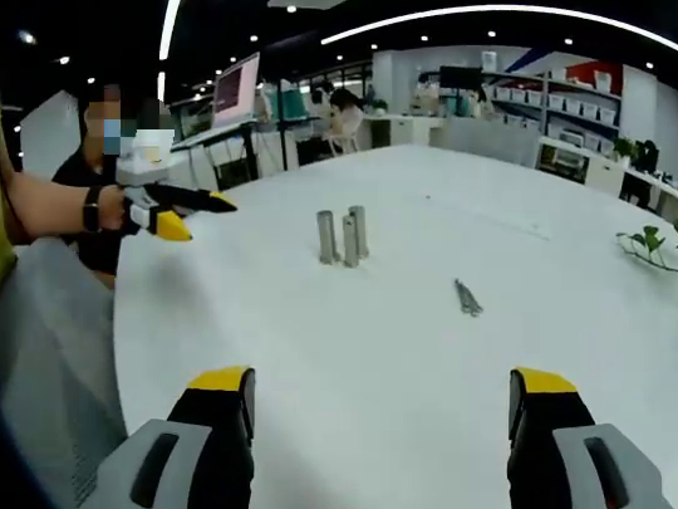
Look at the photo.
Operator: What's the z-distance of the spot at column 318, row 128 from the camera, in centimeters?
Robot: 231.9 centimeters
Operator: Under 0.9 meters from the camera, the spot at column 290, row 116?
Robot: no
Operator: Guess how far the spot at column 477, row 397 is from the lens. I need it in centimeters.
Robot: 15.7 centimeters
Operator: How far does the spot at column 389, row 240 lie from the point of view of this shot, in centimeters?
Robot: 37.2 centimeters
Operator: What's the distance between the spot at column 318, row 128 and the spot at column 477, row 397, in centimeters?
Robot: 253.6 centimeters
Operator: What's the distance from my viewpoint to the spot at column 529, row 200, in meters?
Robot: 0.484 meters
